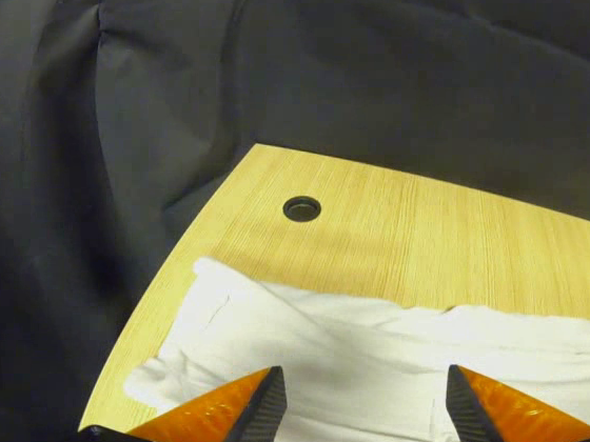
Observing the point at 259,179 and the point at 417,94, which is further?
the point at 259,179

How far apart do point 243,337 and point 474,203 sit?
0.43 meters

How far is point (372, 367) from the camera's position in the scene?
1.015 ft

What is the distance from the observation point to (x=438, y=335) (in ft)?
1.08

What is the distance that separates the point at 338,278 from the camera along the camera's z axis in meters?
0.41

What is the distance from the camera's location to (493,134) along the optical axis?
409 mm

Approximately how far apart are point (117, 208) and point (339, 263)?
15.67 inches

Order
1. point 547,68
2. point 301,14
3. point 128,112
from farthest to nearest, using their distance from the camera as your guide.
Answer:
point 128,112 → point 301,14 → point 547,68

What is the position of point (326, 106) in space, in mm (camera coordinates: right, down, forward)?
(43, -206, 503)

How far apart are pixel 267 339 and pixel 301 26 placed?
455 millimetres

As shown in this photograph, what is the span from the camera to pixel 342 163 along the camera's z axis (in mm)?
585

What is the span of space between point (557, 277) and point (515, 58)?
1.198 feet

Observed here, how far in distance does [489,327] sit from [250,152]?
517 mm

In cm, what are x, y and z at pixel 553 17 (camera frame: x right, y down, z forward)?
(26.7, -27.4, 22.1)

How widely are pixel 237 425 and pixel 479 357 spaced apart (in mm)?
322

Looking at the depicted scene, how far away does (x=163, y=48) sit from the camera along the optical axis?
403 mm

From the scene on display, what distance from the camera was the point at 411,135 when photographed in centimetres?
48.2

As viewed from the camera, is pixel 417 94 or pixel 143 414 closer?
pixel 143 414

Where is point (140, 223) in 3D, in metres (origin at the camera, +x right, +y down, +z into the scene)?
(-0.276, 0.002, 0.548)

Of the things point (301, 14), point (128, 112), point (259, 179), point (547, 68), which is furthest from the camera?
point (259, 179)

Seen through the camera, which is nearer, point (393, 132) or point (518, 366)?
point (518, 366)

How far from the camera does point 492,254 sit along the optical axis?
0.42m

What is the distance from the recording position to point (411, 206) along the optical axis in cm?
50.2
